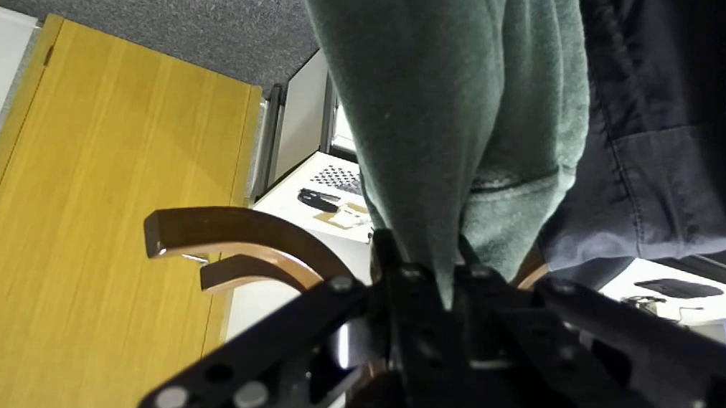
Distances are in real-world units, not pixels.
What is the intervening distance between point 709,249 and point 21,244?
2.030 m

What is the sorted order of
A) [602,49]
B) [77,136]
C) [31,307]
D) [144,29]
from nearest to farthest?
1. [602,49]
2. [31,307]
3. [77,136]
4. [144,29]

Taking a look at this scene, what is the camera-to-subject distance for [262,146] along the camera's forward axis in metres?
2.313

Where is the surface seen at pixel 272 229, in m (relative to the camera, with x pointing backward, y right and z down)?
(-0.230, -0.041, 0.011)

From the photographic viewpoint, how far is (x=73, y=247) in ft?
5.987

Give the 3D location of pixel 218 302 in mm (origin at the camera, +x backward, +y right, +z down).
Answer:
(-1981, -556, 377)

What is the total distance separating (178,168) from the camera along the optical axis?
2.104m

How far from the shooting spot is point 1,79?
198.2 centimetres

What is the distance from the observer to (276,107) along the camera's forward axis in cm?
235.8

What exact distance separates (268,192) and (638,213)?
176.3 centimetres

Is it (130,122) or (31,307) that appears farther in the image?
(130,122)

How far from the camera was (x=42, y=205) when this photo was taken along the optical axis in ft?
5.994

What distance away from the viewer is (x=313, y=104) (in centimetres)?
192.3

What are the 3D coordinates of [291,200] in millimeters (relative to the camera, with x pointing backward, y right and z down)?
(-1892, -262, -14)

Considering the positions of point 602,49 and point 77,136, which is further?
point 77,136

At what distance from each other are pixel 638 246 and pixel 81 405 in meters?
1.883

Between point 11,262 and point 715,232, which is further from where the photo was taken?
point 11,262

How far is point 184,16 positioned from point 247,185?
2.444 feet

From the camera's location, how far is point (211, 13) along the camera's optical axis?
205.9cm

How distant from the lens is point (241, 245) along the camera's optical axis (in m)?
0.221

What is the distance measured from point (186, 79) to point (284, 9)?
0.585m

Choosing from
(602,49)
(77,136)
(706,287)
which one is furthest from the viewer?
(706,287)

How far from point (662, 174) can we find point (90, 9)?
7.850 ft
